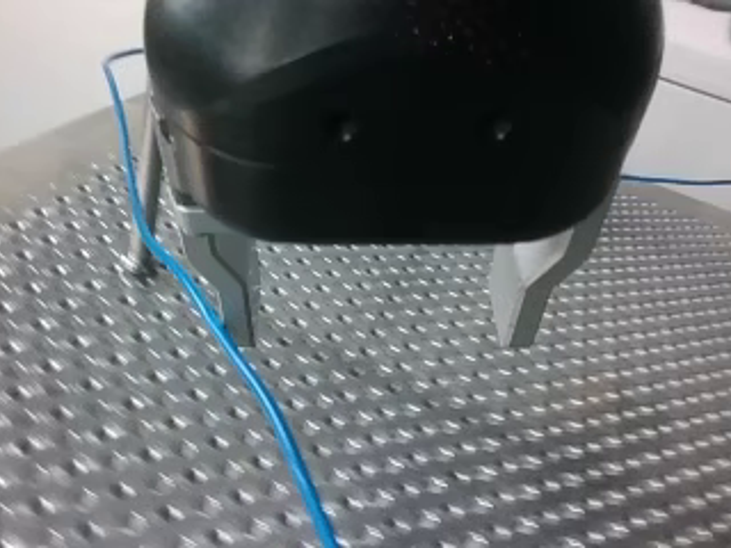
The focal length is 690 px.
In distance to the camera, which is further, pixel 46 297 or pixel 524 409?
pixel 524 409

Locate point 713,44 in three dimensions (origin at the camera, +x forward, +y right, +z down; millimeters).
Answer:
(1092, 524, -346)

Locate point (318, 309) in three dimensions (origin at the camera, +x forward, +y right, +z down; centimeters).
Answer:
(38.8, -2.6, 2.0)

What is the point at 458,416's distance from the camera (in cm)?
34.5

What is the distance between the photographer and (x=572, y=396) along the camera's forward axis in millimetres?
387

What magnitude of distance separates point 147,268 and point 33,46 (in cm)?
127.4

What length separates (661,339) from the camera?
471 millimetres

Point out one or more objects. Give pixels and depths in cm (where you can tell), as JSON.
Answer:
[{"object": "perforated table", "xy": [544, 455], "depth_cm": 34.1}, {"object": "thin blue cable", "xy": [229, 348]}, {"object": "upright post", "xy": [145, 195], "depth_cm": 34.6}]

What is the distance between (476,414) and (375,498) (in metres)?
0.083

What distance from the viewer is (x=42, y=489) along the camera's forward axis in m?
0.244

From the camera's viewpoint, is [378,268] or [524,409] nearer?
[524,409]

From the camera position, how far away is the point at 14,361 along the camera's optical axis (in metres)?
0.291

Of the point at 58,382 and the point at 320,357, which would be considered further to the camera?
the point at 320,357

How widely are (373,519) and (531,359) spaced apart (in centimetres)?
16.6

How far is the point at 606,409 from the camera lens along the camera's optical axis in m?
0.385

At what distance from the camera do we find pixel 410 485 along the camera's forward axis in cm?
29.8

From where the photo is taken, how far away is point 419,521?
0.286 m

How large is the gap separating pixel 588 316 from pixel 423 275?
114 millimetres
